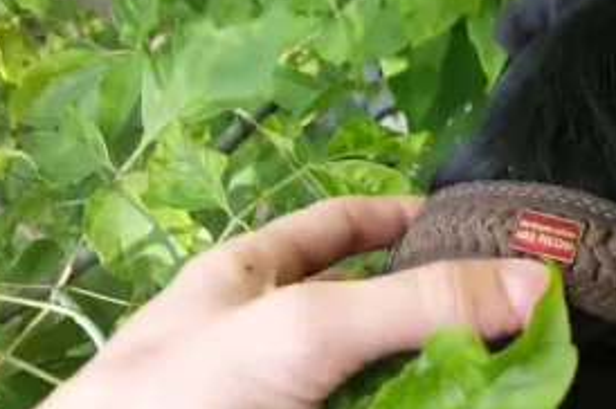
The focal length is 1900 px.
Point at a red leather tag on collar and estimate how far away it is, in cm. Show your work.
Location: (547, 237)
Endpoints: (513, 230), (581, 241)
Apparent size = √((581 − 513)² + (241 − 230)²) = 69 px
Physical size ≈ 1.9 cm
Distance from the camera = focal length × physical size ÷ apparent size = 1900 × 1.9 ÷ 69 = 52.3 cm
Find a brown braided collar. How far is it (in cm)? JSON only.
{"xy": [594, 264], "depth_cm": 51.8}
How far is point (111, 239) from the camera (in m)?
0.526
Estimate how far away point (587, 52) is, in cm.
58.5
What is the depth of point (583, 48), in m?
0.586
